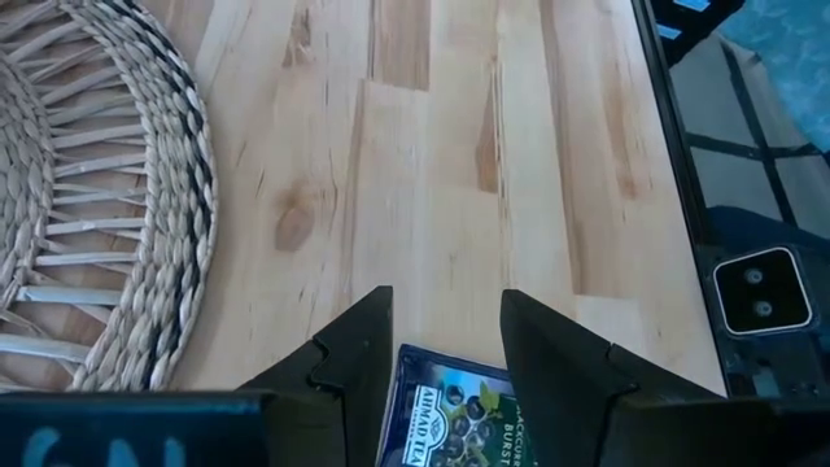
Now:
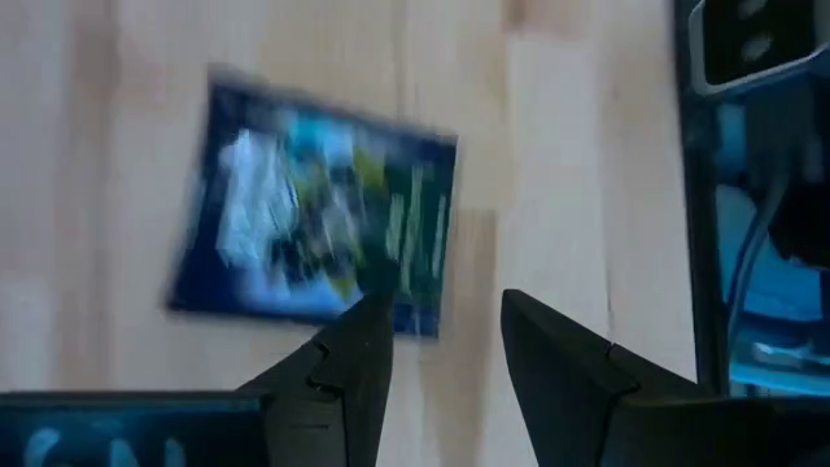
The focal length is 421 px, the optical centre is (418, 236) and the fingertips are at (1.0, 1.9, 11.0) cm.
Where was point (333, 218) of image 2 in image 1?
[469, 435]
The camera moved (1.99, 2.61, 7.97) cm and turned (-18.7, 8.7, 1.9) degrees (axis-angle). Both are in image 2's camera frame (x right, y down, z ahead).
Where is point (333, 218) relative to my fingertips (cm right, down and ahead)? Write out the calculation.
In image 1: (469, 435)
Lens distortion: small
Without the rotation = (469, 435) rotated by (18.7, -8.7, -1.9) degrees = (406, 283)
Parallax in x = 406 - 333 = 73 px
Pixels from centre = 406 - 418 = -12 px
Depth = (focal length * move right - pixels from centre * move ahead) / parallax = (421 * 1.99 - (-12) * 7.97) / 73 = (837.79 - (-95.64)) / 73 = 933.43 / 73 = 12.8 cm
Right of the camera = (x - centre x) * depth / focal length = (333 - 418) * 12.8 / 421 = -2.6 cm
Down from the camera = (y - centre y) * depth / focal length = (218 - 236) * 12.8 / 421 = -0.5 cm
Offset = (right, down, depth) - fingertips = (-2.6, -0.5, 12.8) - (1.0, 1.9, 11.0) = (-3.6, -2.4, 1.8) cm
Is that point where the fingertips would close? no
